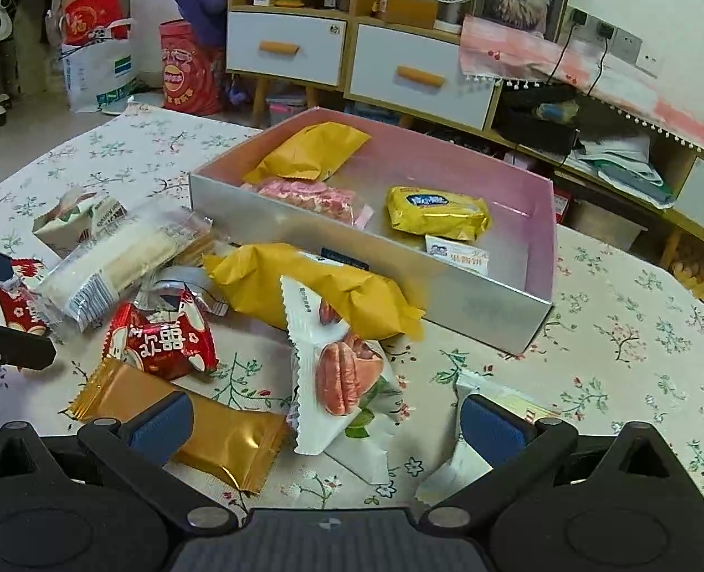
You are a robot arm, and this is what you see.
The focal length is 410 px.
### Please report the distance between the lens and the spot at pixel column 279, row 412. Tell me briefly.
Roughly 19.2cm.

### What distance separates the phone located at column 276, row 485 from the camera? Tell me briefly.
This image doesn't seem to have a phone in it.

